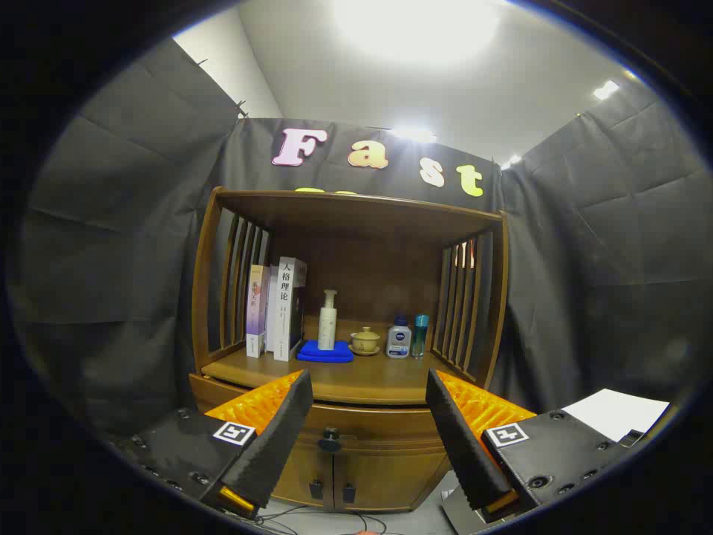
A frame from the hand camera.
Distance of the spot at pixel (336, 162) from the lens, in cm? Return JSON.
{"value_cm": 124}
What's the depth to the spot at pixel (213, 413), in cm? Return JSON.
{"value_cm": 8}
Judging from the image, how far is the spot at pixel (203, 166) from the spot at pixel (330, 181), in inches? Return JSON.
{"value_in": 28}
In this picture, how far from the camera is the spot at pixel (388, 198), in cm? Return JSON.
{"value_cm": 40}
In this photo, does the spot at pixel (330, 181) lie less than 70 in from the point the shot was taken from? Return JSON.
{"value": true}
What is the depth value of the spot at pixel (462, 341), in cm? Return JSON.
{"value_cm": 50}
